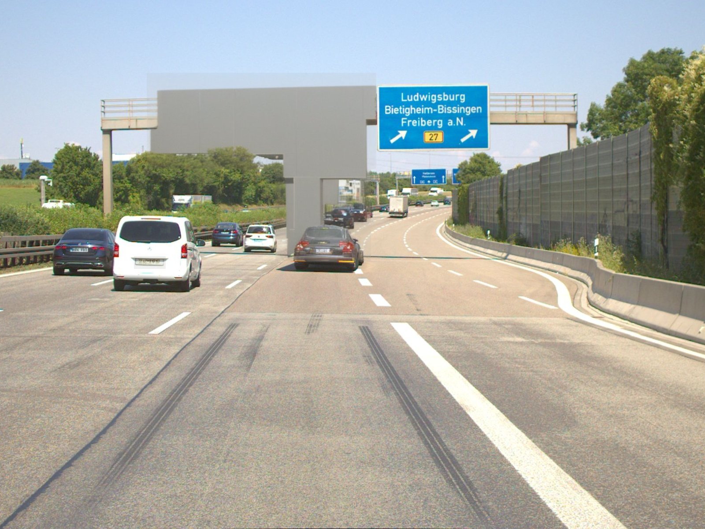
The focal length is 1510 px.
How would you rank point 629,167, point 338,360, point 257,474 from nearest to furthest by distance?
point 257,474, point 338,360, point 629,167

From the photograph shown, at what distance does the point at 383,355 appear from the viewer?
19.0 m

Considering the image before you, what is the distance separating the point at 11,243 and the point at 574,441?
40101 millimetres

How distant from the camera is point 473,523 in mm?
8119

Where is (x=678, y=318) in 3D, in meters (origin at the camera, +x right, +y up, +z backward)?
(5.47, -0.89, -25.35)

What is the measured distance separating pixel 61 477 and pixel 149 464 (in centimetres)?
74

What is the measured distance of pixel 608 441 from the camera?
11.5 meters

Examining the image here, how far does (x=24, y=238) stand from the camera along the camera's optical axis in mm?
51619

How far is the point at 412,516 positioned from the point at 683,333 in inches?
673

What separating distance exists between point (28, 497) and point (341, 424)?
13.0 feet

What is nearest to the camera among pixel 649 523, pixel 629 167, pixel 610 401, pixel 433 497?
pixel 649 523

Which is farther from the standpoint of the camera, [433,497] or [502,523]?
[433,497]

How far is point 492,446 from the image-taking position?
11.1 metres

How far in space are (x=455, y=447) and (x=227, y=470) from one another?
1.92 m

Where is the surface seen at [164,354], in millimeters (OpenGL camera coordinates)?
(-2335, -1108, -18757)

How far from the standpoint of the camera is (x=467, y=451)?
1092 centimetres

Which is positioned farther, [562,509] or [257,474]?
[257,474]

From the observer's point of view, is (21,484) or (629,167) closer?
(21,484)

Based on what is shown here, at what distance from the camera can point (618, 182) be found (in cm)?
6411

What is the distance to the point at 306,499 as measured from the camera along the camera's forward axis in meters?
8.82

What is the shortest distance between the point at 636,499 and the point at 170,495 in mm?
2774

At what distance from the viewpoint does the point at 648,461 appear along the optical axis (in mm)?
10556

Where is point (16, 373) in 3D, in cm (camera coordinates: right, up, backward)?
(-365, -117, -1638)
